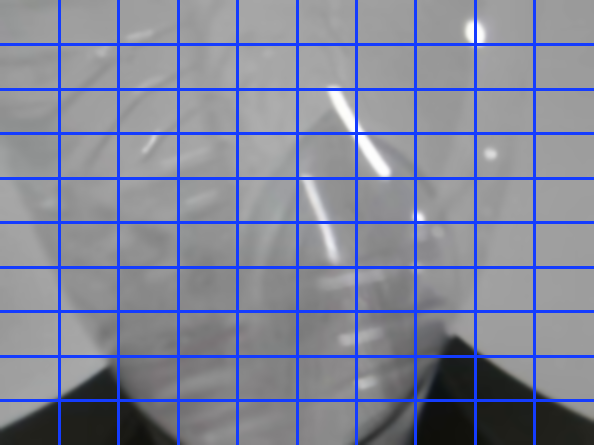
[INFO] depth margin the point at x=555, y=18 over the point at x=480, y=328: 53 mm
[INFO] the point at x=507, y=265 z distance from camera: 299 mm
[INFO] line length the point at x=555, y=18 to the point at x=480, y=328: 238 mm
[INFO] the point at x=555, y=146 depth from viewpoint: 317 mm
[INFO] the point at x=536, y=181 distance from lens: 313 mm
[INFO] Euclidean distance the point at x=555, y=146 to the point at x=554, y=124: 16 mm
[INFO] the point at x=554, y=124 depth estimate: 321 mm
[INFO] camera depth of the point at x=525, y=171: 316 mm
